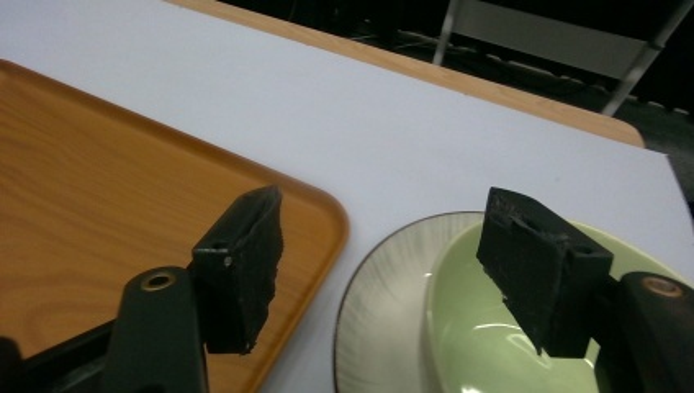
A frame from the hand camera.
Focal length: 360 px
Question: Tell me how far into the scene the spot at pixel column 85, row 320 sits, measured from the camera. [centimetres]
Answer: About 17.8cm.

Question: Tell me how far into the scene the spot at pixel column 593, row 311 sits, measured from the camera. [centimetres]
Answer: About 7.0cm.

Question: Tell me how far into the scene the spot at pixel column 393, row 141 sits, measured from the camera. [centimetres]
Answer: About 31.5cm.

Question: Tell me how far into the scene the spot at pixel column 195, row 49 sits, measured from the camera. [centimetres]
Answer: About 40.0cm.

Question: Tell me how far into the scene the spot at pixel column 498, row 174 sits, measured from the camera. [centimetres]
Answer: About 29.8cm.

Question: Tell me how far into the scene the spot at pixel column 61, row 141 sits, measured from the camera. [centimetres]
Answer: About 26.8cm.

